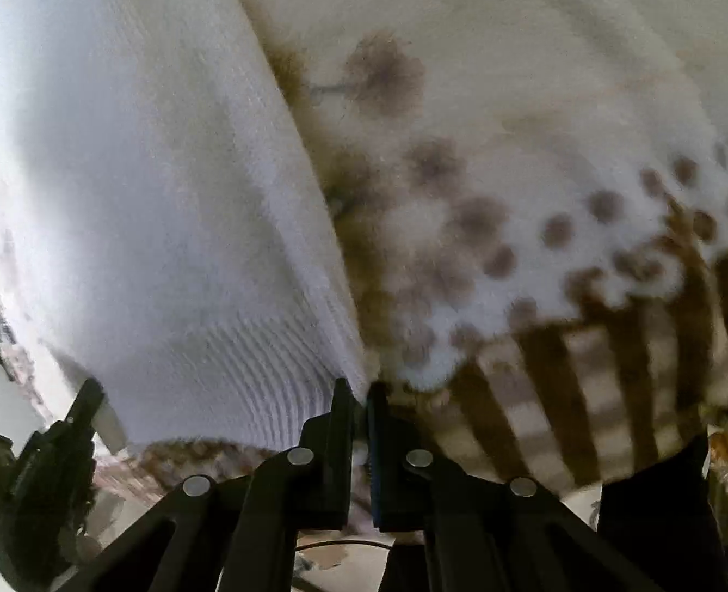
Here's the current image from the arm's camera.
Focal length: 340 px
Input: What is the distance between the camera and the point at <417, 71> in inches? Leave out the unit.
Output: 3.3
Input: From this vantage point, how far off is the point at <578, 96> in inches? Leave out the unit.
Output: 2.8
Input: Camera distance of the point at <485, 30> in inches? Leave out the unit.
Output: 2.8
Input: For this image, is the camera closer to the point at <162, 519> or not, when compared with the point at <322, 401>?
Output: yep
Input: How far is the point at <384, 252> from me, looking through this camera in inches? Leave out the unit.
Output: 4.4
